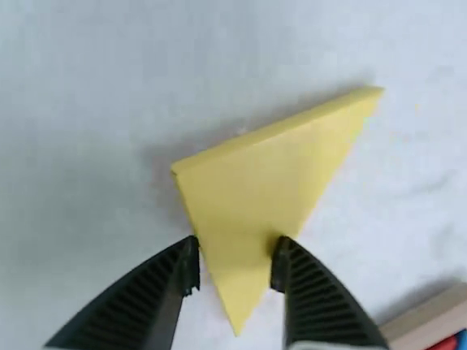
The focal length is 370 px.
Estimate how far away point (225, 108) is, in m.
0.122
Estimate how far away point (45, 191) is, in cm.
13.0
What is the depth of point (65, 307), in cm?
14.2
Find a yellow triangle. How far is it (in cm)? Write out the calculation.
Position in the image: (251, 190)
Edge pixels: (207, 150), (310, 212)
Span in pixels = √((310 - 207)² + (212 - 150)²) = 120 px
Real span ≈ 4.3 cm
Depth = focal length × real span / span in pixels = 370 × 4.3 / 120 = 13.3 cm
